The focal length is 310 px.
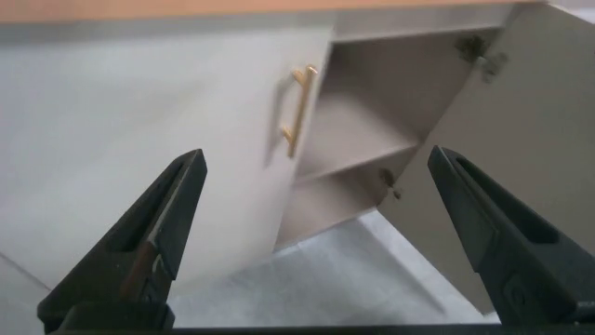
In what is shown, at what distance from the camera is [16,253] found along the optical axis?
12.38 inches

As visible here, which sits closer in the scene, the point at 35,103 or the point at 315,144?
the point at 35,103

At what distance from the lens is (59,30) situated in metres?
0.186

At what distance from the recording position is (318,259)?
0.911 metres

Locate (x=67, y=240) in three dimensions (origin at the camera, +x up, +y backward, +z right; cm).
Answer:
(-7.7, -33.8, -25.7)

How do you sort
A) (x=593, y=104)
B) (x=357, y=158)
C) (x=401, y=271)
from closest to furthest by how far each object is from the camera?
(x=593, y=104), (x=357, y=158), (x=401, y=271)

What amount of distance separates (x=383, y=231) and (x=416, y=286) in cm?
19.1

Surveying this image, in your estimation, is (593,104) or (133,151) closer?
(133,151)

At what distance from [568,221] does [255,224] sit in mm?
576

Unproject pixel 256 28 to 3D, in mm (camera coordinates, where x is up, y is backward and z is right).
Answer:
(120, -252, -34)

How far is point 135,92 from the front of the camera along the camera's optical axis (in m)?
0.243

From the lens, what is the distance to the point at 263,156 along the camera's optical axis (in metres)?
0.407

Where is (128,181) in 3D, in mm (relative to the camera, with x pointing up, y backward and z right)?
(-10, -317, -176)

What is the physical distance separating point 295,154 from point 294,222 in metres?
0.420

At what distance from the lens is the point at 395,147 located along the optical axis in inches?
27.58

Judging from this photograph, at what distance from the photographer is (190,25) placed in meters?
0.224

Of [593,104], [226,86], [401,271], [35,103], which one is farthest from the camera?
[401,271]

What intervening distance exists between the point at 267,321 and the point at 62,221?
590 millimetres

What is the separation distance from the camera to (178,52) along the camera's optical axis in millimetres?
235

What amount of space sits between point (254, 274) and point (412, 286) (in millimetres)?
478

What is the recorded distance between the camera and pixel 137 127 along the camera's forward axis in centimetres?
26.8

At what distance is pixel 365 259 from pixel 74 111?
87.0cm

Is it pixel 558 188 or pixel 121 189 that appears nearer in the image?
pixel 121 189
